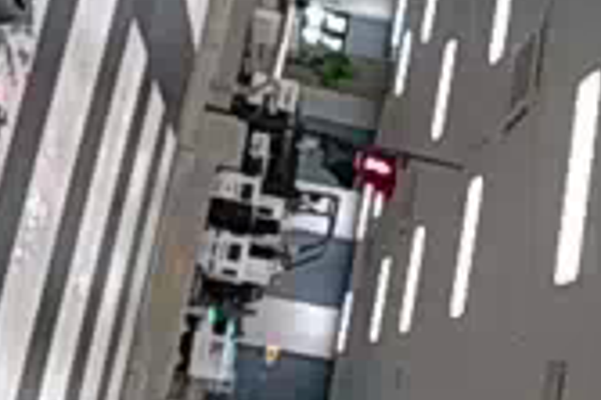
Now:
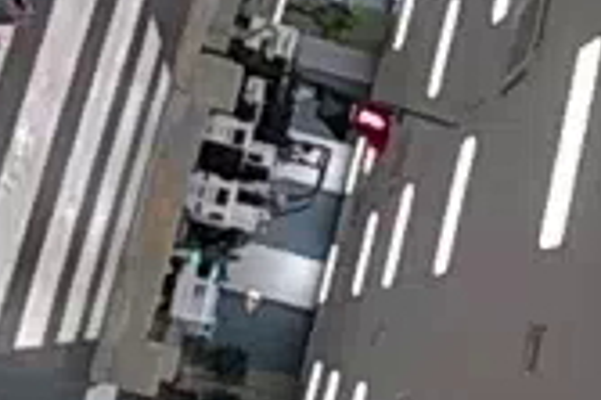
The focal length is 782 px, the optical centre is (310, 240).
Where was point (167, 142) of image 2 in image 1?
[176, 202]
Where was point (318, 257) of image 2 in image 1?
[333, 306]
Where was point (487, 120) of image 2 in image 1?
[492, 159]
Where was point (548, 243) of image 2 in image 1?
[563, 278]
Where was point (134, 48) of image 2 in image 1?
[139, 114]
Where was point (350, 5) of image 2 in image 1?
[348, 54]
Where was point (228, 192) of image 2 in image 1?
[240, 247]
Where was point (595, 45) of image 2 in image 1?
[595, 77]
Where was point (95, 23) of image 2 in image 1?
[99, 92]
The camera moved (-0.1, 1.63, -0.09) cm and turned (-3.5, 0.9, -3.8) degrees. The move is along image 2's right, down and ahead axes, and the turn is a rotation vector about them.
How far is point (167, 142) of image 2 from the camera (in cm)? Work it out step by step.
Same point in image 1: (176, 202)
Lens distortion: small
Without the rotation = (176, 202) rotated by (3.5, -0.9, 3.8) degrees = (167, 144)
Parallax in y = 144 - 142 = 2 px, too small to triangulate
Estimated depth ~ 673.7 cm
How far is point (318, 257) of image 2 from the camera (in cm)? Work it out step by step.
Same point in image 1: (333, 306)
Lens distortion: small
Without the rotation = (333, 306) rotated by (3.5, -0.9, 3.8) degrees = (318, 259)
Parallax in y = 259 - 257 = 2 px, too small to triangulate
Estimated depth ~ 1347.5 cm
